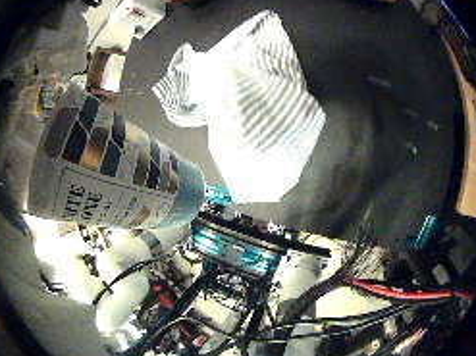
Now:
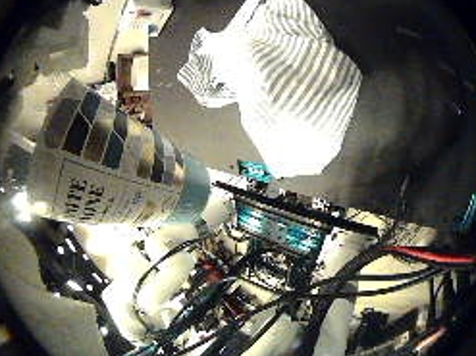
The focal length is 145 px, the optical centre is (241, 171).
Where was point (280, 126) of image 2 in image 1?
[246, 155]
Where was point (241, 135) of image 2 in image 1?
[206, 158]
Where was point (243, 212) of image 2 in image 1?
[198, 233]
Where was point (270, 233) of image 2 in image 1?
[226, 255]
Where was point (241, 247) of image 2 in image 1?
[196, 268]
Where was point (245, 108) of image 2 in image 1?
[214, 133]
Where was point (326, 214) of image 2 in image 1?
[281, 237]
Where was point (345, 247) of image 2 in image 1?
[300, 267]
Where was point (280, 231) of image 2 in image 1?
[236, 253]
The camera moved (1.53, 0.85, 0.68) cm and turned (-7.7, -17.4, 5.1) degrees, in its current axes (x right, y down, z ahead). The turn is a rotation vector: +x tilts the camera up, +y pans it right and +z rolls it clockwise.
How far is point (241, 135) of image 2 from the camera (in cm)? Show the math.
Same point in image 1: (206, 158)
Lens distortion: small
Without the rotation = (206, 158) rotated by (7.7, 17.4, -5.1) degrees = (249, 140)
Parallax in x = 249 − 241 = 8 px, too small to triangulate
Depth ≈ 32.7 cm
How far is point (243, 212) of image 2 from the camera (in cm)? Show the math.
Same point in image 1: (198, 233)
Lens distortion: small
Without the rotation = (198, 233) rotated by (7.7, 17.4, -5.1) degrees = (248, 211)
Parallax in x = 248 − 243 = 5 px, too small to triangulate
Depth ≈ 53.1 cm
